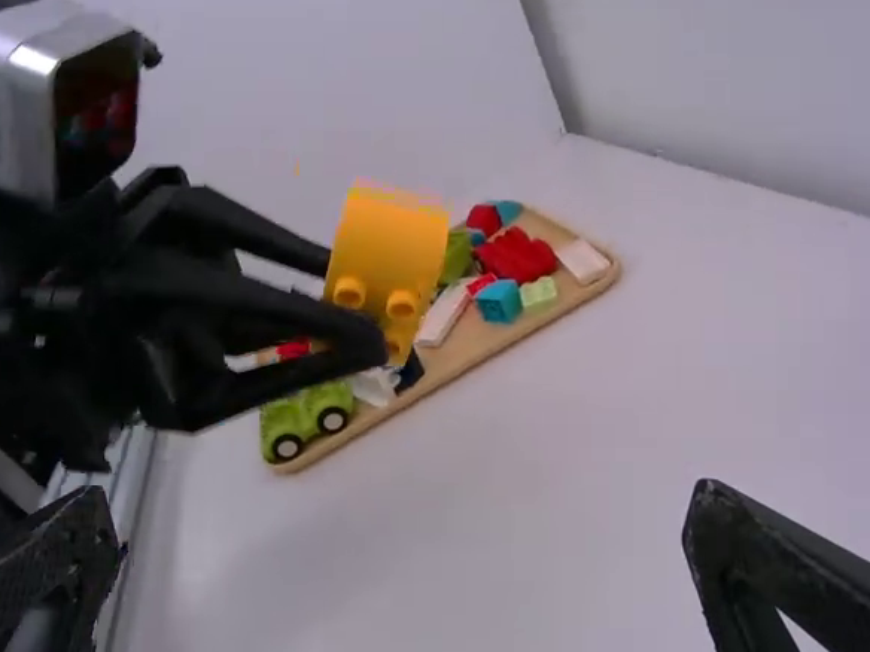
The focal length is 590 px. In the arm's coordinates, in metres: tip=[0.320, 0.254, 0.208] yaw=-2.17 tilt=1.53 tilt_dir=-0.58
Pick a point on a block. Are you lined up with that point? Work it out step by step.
Block: pixel (388, 256)
Where the gripper would land, going straight down: below the image
Offset right in the image: about -0.001 m
Offset up in the image: about 0.090 m
Image right, in the arm's axes = (cos(yaw), sin(yaw)) = (cos(-2.17), sin(-2.17)) = (-0.564, -0.826)
Image up, in the arm's axes = (-sin(yaw), cos(yaw)) = (0.826, -0.564)
Move = offset right * image right + offset up * image up = -0.001 * (-0.564, -0.826) + 0.090 * (0.826, -0.564) = (0.075, -0.050) m
Goal = tip + move = (0.320, 0.254) + (0.075, -0.050) = (0.395, 0.204) m
Length of the move = sqrt(0.075^2 + (-0.050)^2) = 0.090 m
Lined up (within 0.02 m)? 0.090 >= 0.02, so no
